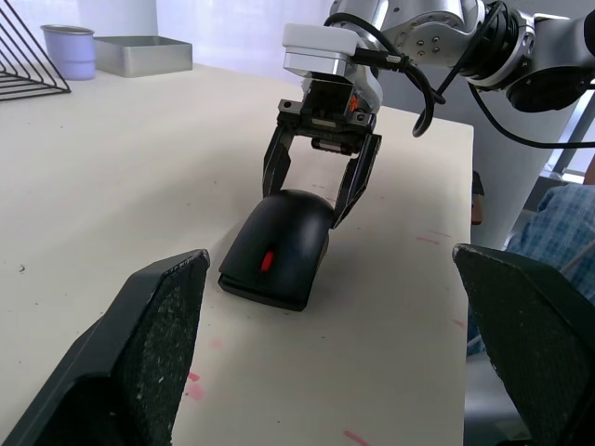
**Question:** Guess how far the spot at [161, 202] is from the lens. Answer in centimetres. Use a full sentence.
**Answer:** The camera sees the spot at [161, 202] at a depth of 30.4 centimeters.

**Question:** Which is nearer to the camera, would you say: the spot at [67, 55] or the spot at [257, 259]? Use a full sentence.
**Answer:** From the camera's viewpoint, the closer of the spot at [67, 55] and the spot at [257, 259] is the spot at [257, 259].

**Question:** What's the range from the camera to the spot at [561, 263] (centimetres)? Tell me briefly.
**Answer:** The spot at [561, 263] is at a depth of 72.7 centimeters.

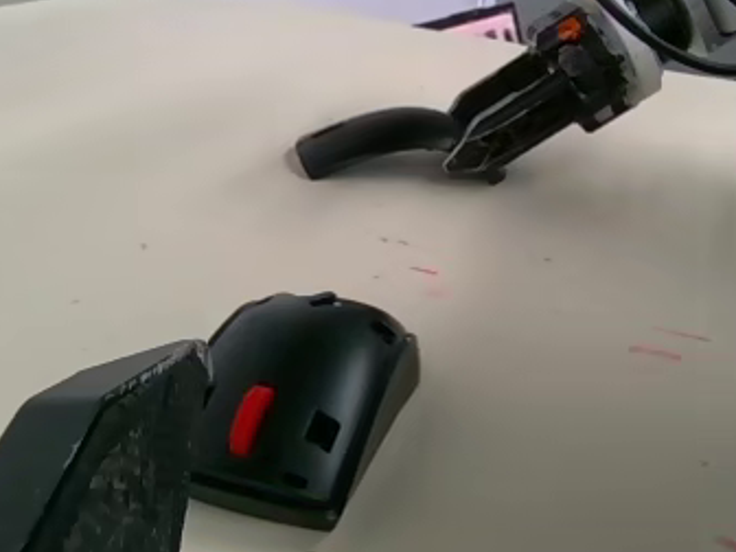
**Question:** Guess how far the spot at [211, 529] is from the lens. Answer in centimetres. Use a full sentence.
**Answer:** The camera sees the spot at [211, 529] at a depth of 21.3 centimeters.

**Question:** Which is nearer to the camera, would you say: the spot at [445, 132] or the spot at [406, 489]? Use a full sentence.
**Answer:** From the camera's viewpoint, the closer of the spot at [445, 132] and the spot at [406, 489] is the spot at [406, 489].

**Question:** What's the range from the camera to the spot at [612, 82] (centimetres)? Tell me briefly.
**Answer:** The spot at [612, 82] is at a depth of 42.0 centimeters.

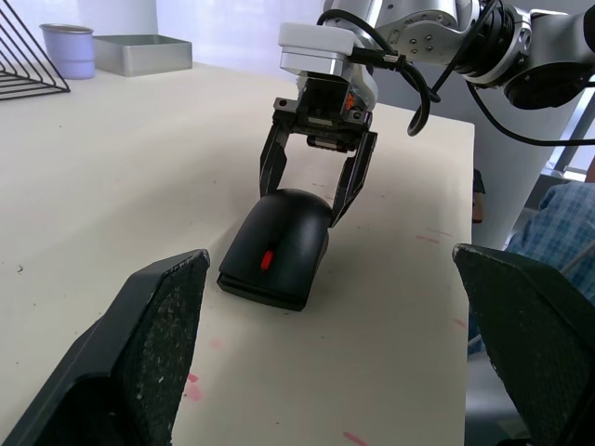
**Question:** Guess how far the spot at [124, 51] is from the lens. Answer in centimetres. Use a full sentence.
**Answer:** The camera sees the spot at [124, 51] at a depth of 65.1 centimeters.

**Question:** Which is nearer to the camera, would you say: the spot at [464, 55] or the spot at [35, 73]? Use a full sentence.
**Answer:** From the camera's viewpoint, the closer of the spot at [464, 55] and the spot at [35, 73] is the spot at [464, 55].

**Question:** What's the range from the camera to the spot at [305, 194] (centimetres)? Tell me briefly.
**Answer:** The spot at [305, 194] is at a depth of 26.8 centimeters.

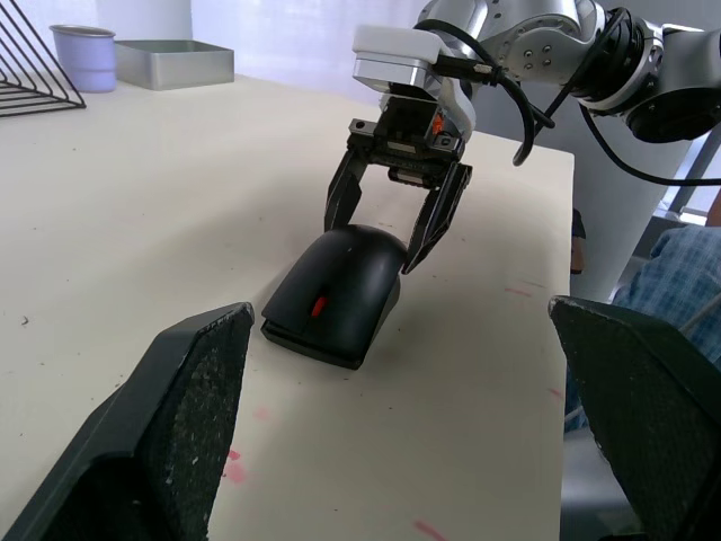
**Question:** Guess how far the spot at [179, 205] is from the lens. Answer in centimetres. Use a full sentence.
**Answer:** The camera sees the spot at [179, 205] at a depth of 34.8 centimeters.

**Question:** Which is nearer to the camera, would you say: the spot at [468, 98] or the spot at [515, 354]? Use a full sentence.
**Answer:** From the camera's viewpoint, the closer of the spot at [468, 98] and the spot at [515, 354] is the spot at [515, 354].

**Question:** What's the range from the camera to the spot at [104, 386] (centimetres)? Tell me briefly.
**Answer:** The spot at [104, 386] is at a depth of 19.0 centimeters.

